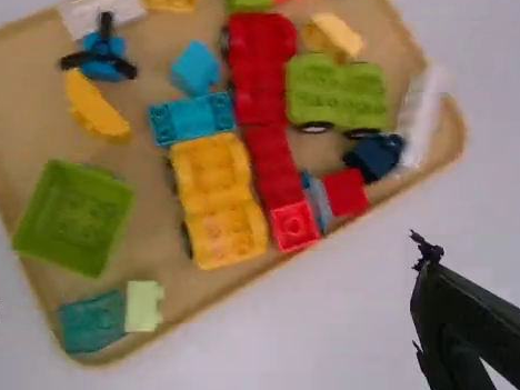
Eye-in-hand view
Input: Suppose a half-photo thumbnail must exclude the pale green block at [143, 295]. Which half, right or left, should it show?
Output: right
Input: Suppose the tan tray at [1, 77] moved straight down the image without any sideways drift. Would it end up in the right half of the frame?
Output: no
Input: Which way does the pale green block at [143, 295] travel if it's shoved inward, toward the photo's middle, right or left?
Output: right
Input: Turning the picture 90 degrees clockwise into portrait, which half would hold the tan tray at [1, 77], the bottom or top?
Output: top
